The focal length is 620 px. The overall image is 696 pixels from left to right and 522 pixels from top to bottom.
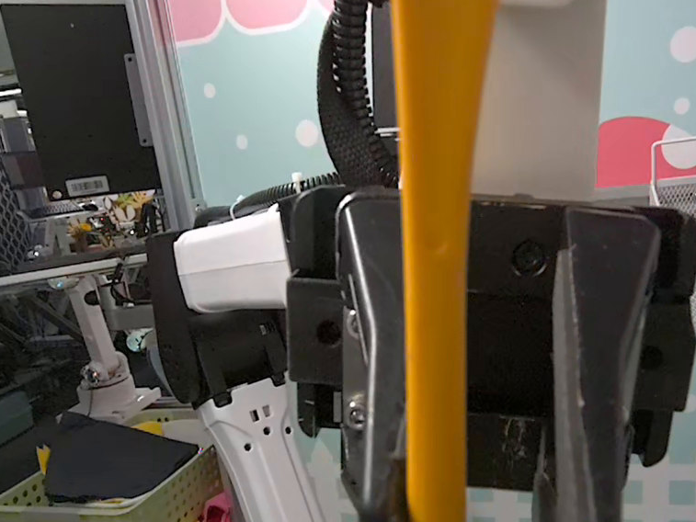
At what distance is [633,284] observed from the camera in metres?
0.113

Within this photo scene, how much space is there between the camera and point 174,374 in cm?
46.4

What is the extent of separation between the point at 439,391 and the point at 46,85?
93.5cm

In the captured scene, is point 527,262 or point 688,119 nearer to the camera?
point 527,262

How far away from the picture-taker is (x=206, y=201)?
0.804 m

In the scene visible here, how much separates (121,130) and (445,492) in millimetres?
930

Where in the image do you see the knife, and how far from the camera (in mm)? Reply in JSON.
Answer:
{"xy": [445, 89], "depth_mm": 62}

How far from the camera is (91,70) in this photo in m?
0.903

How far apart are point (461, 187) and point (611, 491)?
0.148 feet

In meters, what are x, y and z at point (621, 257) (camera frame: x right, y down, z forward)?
(0.056, -0.001, 0.120)

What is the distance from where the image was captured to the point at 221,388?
0.459m

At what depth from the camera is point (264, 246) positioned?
0.361m

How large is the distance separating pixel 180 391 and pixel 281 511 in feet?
0.365

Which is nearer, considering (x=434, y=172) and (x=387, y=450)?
(x=434, y=172)

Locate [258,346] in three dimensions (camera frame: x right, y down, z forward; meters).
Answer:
(-0.062, 0.060, 0.460)

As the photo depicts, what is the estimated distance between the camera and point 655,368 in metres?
0.153

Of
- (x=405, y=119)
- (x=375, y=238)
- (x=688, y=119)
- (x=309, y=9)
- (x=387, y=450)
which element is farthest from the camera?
(x=309, y=9)

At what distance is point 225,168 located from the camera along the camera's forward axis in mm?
786
